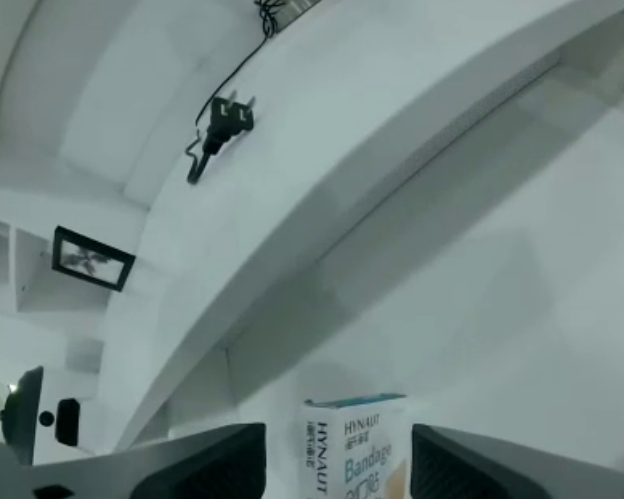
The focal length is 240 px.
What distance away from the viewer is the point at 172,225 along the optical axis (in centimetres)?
21.6

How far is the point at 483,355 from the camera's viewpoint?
0.12 meters

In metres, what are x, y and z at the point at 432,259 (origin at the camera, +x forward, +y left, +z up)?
(0.167, -0.088, -0.004)

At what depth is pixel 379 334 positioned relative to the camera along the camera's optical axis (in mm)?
168

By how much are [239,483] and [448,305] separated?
0.504ft

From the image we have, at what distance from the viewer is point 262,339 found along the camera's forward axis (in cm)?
25.5

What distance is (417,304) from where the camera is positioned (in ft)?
0.52

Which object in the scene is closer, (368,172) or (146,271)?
(368,172)

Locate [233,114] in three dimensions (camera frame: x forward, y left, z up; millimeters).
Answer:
(149, 50, 86)

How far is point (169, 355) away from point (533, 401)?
20.1 cm

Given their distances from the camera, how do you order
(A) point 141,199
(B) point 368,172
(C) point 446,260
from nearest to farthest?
1. (B) point 368,172
2. (C) point 446,260
3. (A) point 141,199

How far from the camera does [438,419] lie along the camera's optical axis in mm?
113

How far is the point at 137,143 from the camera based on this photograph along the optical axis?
1.697ft

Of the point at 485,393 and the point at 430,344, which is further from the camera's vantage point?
the point at 430,344

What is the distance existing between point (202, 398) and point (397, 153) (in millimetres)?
275

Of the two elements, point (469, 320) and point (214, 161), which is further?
point (214, 161)

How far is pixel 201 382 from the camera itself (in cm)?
23.1

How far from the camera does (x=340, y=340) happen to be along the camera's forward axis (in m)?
0.19

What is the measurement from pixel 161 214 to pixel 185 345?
0.29 meters

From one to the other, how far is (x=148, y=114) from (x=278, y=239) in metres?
0.63

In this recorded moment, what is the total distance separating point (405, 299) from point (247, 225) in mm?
126

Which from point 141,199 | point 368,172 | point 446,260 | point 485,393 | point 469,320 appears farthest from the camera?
point 141,199

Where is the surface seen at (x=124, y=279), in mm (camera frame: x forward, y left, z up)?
(419, 369, -42)
